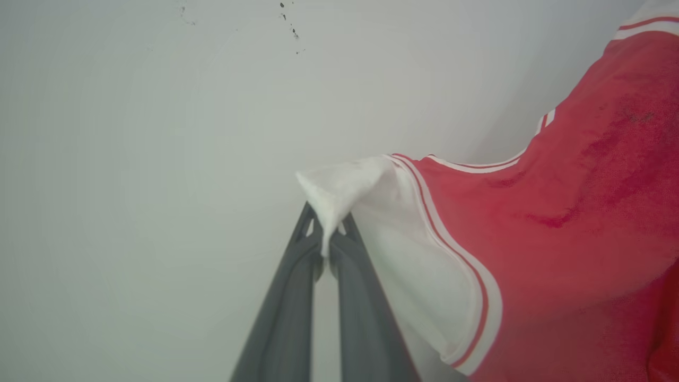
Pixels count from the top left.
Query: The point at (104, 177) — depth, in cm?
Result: 28.7 cm.
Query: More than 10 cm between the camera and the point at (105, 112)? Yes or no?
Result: Yes.
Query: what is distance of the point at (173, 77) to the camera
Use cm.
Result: 30.0 cm.
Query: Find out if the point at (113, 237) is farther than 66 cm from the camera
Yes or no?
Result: No.
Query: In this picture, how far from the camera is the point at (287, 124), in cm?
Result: 35.4 cm.
